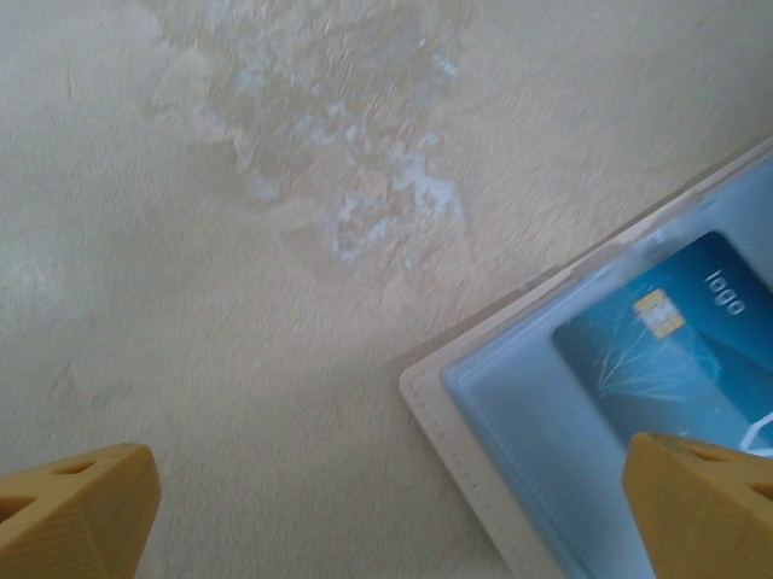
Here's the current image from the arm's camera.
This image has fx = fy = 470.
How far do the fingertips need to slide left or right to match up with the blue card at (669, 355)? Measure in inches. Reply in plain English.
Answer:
My estimate is 2.9 in to the right.
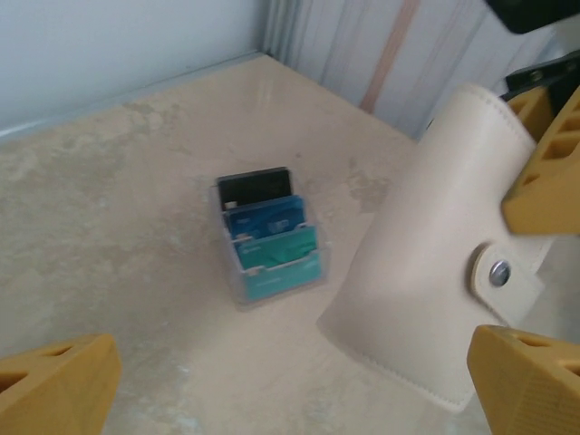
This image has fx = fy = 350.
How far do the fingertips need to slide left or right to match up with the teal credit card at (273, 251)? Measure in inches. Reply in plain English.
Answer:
My estimate is 0.6 in to the left.
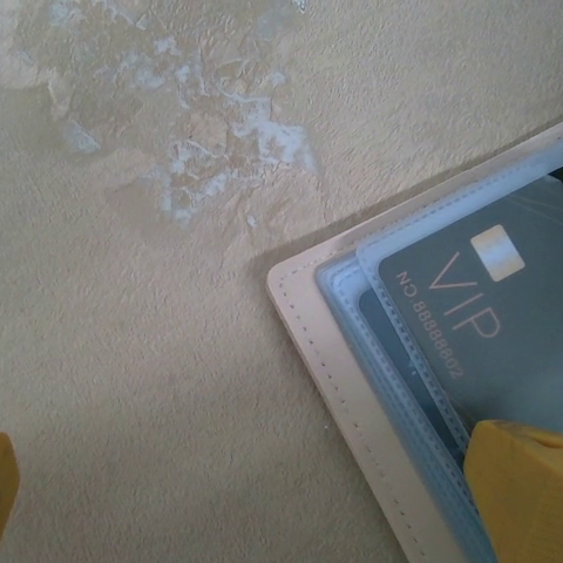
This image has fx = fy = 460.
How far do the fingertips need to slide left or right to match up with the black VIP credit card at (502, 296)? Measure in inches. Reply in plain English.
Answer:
My estimate is 2.3 in to the right.
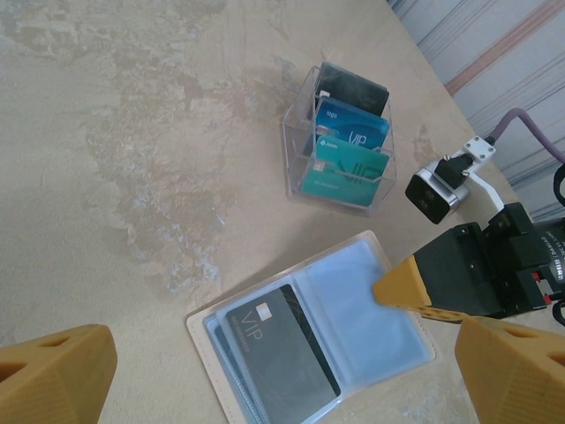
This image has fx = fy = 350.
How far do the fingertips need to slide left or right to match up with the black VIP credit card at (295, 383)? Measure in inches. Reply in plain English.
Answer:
My estimate is 0.4 in to the right.
